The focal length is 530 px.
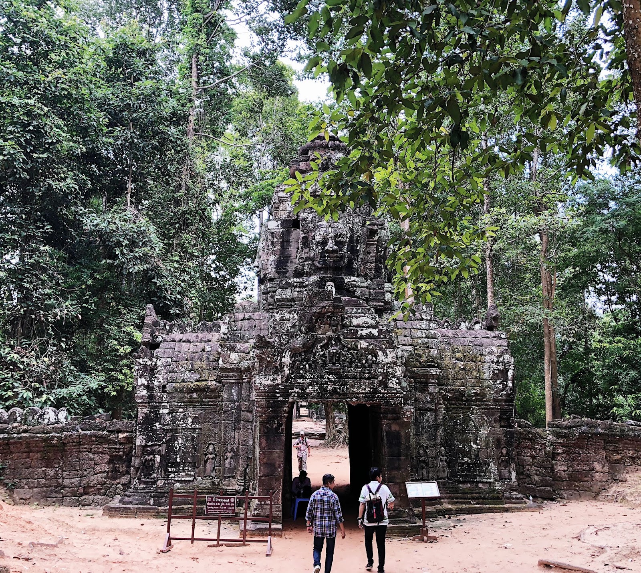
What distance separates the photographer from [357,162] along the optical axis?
5.82 meters

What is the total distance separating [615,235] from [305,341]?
13.8 m

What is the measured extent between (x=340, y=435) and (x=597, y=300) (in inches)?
514

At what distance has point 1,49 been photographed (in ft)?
52.0

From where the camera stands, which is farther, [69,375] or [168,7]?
[168,7]

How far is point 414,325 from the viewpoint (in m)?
12.1

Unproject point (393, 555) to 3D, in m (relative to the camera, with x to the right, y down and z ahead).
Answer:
(1.14, 4.20, 8.32)

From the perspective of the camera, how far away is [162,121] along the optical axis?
19.6m

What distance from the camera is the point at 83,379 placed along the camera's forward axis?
615 inches

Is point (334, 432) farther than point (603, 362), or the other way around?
point (334, 432)

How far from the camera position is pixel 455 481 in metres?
11.5

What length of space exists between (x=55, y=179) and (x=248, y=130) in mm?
12314

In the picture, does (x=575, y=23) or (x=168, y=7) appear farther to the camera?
(x=168, y=7)

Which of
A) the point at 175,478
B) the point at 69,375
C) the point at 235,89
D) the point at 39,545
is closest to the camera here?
the point at 39,545

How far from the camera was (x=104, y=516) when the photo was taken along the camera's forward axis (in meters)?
10.5

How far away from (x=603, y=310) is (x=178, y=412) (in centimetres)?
1628

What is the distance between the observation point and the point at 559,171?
17641 millimetres

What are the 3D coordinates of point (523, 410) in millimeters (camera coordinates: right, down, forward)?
(8822, 5371, 23078)

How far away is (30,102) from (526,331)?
58.2ft

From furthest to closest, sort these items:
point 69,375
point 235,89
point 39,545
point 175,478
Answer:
1. point 235,89
2. point 69,375
3. point 175,478
4. point 39,545

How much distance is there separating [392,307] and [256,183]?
44.9 feet

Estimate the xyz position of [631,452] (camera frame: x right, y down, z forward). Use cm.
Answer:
(686, 366, 1173)

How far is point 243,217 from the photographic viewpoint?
24906mm
